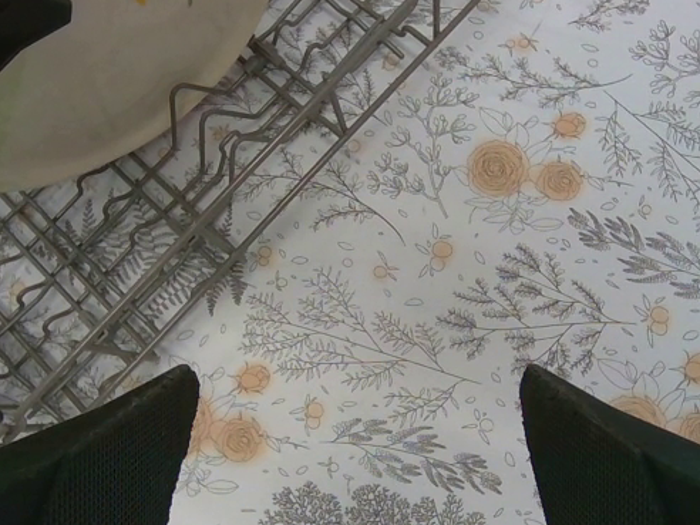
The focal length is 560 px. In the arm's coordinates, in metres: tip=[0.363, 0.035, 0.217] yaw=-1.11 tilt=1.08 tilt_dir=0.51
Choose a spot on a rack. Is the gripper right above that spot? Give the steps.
Rack: at (50, 292)
Spot straight below the gripper: (393, 402)
Offset right in the picture ≈ -0.235 m
Offset up in the picture ≈ 0.074 m
Picture right, in the arm's axes = (cos(yaw), sin(yaw)) = (cos(-1.11), sin(-1.11)) = (0.445, -0.896)
Picture up, in the arm's axes = (-sin(yaw), cos(yaw)) = (0.896, 0.445)
Move = offset right × picture right + offset up × picture up = -0.235 × (0.445, -0.896) + 0.074 × (0.896, 0.445) = (-0.038, 0.243) m
Target = tip + move = (0.363, 0.035) + (-0.038, 0.243) = (0.325, 0.278) m
Distance to move = √((-0.038)² + 0.243²) = 0.246 m
Lined up (within 0.02 m)? 0.246 ≥ 0.02, so no
